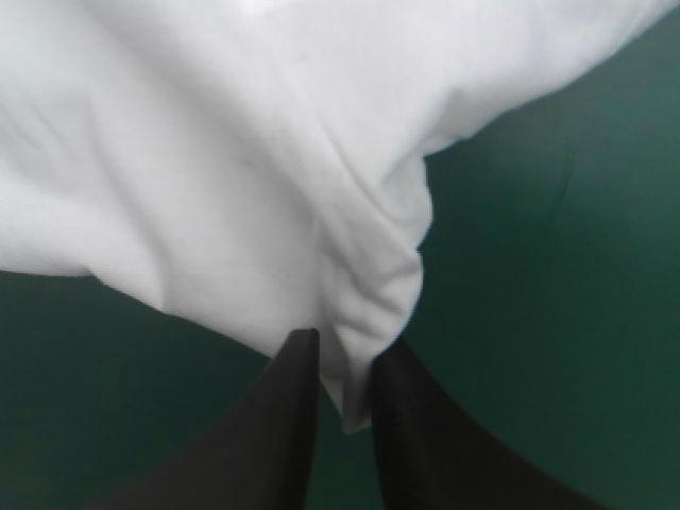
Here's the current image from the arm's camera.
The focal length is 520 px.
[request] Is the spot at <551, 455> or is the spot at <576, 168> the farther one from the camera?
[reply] The spot at <551, 455>.
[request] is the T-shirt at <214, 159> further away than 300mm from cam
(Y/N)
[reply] N.
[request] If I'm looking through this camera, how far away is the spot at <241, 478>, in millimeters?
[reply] 65mm.
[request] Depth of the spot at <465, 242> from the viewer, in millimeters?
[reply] 139mm.
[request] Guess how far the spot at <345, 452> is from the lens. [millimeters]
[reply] 167mm.
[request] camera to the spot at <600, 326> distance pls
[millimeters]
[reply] 142mm.
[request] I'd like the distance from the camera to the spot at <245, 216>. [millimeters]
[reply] 135mm.
